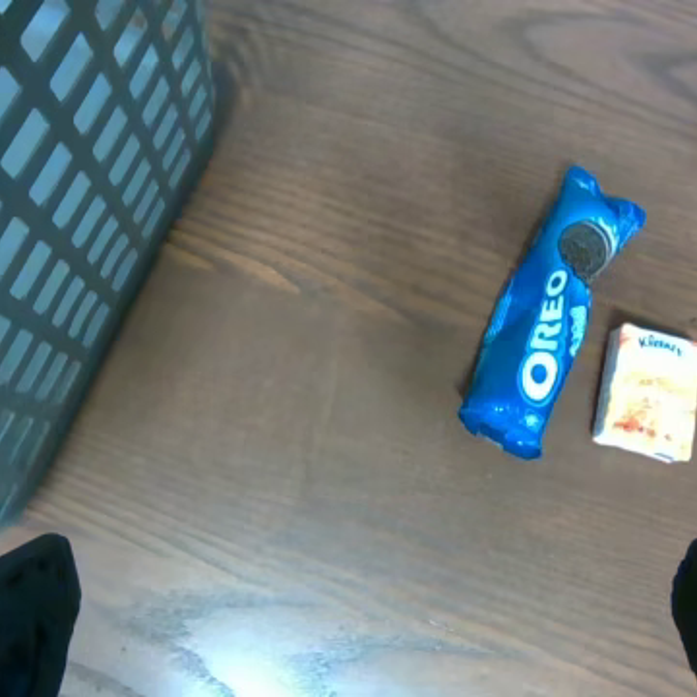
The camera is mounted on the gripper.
Still short of the blue Oreo pack after the jaws advance 0.1 metres straight ahead? Yes or no? yes
Would you say the blue Oreo pack is left or right of the gripper? right
